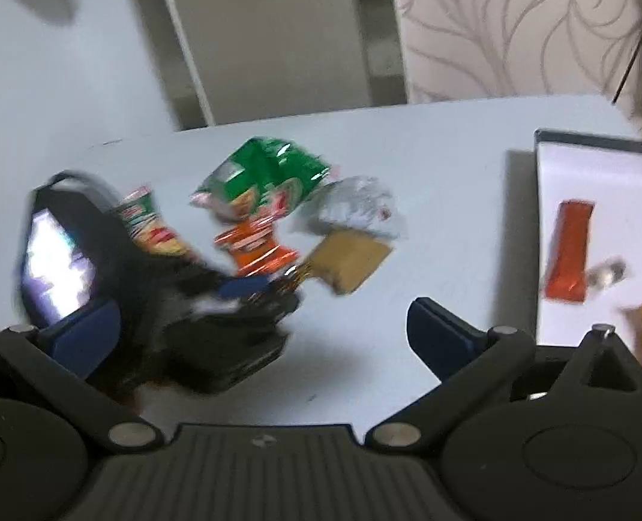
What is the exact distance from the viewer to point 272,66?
0.624m

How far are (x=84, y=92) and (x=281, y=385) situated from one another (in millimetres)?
694

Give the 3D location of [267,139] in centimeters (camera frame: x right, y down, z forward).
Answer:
(-4.8, -11.0, 39.6)

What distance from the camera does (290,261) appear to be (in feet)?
1.196

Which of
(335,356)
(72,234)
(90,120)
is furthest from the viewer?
(90,120)

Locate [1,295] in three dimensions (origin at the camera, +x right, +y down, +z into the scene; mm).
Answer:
(-358, 53, 415)

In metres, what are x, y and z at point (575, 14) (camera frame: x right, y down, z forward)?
(0.404, -0.350, 0.526)

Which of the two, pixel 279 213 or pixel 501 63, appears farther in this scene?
pixel 501 63

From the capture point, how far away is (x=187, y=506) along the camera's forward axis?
4.5cm

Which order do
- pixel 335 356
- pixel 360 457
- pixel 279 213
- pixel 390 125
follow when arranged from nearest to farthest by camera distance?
pixel 360 457 → pixel 335 356 → pixel 279 213 → pixel 390 125

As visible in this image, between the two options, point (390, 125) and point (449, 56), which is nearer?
point (390, 125)

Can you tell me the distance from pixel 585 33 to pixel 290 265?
1.935 ft

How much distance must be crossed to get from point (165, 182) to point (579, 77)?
0.651 m

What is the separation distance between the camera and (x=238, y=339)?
0.801 feet

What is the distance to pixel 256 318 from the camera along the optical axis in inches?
10.82

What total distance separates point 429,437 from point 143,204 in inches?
15.76

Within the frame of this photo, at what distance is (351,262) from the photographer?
1.111 ft

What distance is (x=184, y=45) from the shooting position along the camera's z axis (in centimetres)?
61.4

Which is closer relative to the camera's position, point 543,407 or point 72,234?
point 543,407

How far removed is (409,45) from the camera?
0.619 metres

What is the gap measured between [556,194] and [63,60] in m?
0.782

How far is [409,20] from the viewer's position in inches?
23.21

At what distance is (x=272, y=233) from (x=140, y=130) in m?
0.557
